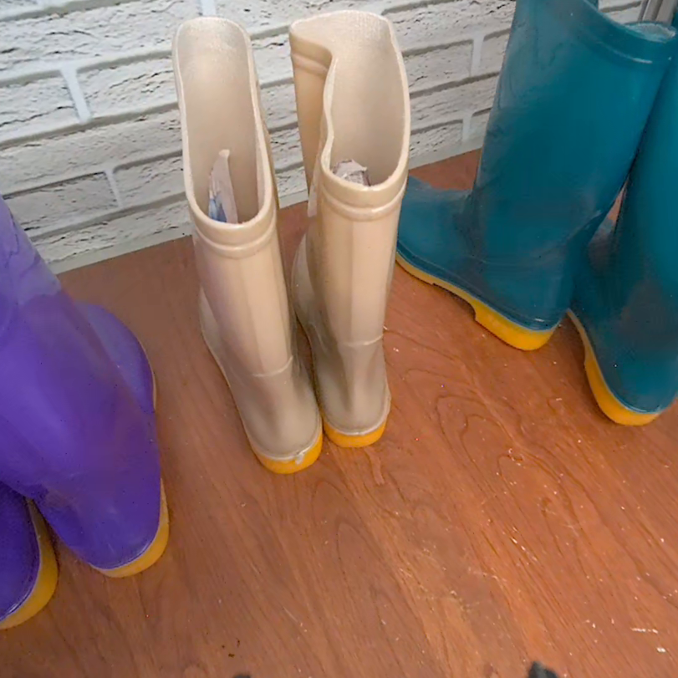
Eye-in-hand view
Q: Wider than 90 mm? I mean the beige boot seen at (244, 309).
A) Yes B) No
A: B
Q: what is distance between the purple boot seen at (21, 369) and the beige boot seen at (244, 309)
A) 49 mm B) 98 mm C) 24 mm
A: B
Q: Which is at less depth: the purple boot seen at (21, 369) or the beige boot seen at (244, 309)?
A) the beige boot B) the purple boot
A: B
